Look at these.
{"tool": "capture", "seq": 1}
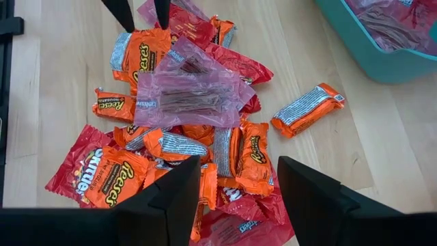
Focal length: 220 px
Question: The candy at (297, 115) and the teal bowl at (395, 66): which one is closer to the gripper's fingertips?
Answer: candy

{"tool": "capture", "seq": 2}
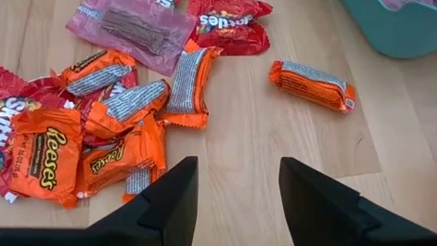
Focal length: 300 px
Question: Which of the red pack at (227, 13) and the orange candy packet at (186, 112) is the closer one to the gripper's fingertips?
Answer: orange candy packet

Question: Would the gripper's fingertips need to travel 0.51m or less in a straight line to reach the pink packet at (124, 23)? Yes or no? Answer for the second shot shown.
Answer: yes

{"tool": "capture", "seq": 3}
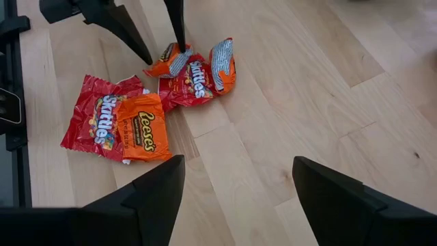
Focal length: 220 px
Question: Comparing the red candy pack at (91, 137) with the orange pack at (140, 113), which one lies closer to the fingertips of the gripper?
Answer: orange pack

